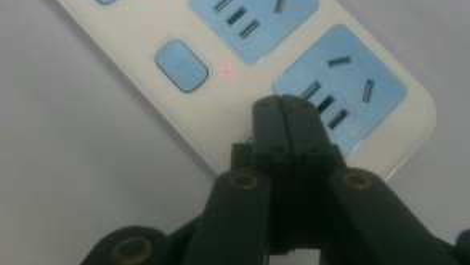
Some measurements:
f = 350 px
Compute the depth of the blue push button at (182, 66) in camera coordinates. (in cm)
11.8 cm

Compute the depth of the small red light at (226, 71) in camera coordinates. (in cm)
11.8 cm

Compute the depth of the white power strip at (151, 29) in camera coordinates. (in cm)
11.9 cm

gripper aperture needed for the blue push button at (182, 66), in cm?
1.1 cm

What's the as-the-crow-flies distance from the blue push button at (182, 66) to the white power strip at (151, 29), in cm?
1.7 cm

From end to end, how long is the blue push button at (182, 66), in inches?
0.7 in

